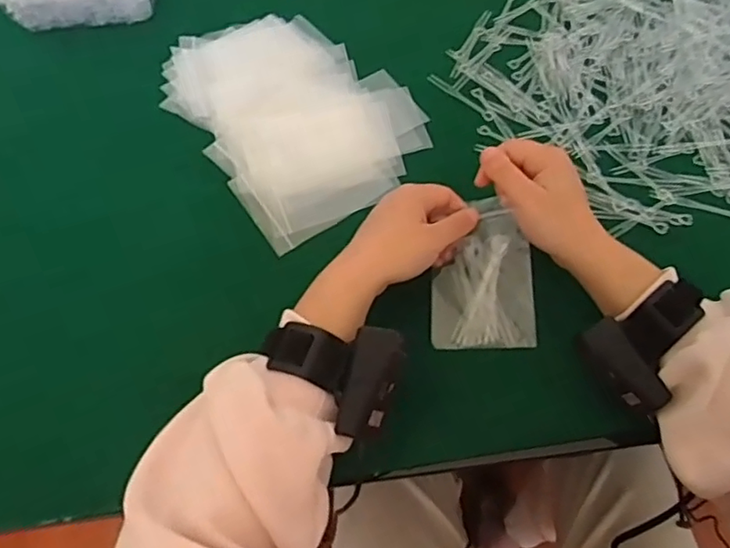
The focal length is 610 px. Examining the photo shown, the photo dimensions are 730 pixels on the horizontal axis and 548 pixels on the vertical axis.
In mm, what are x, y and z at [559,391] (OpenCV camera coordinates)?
(154, 93, 467)

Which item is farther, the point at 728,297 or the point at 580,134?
the point at 580,134

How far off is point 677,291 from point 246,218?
347mm

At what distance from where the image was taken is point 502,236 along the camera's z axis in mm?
471

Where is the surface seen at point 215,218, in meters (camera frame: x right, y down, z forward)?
(-0.122, -0.046, 0.527)

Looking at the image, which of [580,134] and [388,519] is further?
[388,519]

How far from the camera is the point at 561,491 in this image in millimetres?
720

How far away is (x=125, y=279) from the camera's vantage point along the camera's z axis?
0.51 m

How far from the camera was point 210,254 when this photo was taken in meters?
0.53

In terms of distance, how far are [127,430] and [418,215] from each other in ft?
1.01

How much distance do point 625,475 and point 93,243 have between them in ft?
1.81

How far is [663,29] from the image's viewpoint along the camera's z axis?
611mm

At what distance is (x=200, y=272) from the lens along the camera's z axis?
0.52 m

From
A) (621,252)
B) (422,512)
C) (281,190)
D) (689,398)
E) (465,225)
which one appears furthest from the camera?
(422,512)

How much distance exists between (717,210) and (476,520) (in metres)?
0.69

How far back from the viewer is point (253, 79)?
612 mm

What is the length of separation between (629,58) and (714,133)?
0.12 meters

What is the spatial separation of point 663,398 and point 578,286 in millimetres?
105

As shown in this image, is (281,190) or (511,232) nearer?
(511,232)

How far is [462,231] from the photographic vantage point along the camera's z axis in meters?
0.48

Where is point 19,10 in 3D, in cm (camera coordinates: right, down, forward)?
(-34.5, -26.7, 66.9)

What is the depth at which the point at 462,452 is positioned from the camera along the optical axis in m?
0.52

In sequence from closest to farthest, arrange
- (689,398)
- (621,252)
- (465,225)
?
(689,398)
(621,252)
(465,225)
